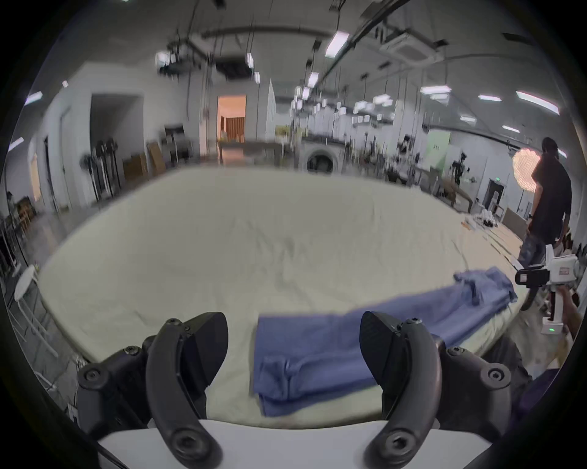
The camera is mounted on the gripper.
What's the range from the camera to pixel x=186, y=121?
[a] 457.9 cm
[b] 312.9 cm
[c] 670.1 cm
Answer: [a]
How far is pixel x=393, y=172 from me, looking through this camera?
[a] 434.3 cm
[b] 908.8 cm
Answer: [a]
What's the range from the camera to pixel x=266, y=352?
[a] 5.4 cm
[b] 18.8 cm
[c] 34.8 cm
[d] 10.1 cm
Answer: [b]
What's the distance to pixel x=355, y=264 from the camera position?
[a] 35.3 cm
[b] 70.1 cm
[c] 17.8 cm
Answer: [a]
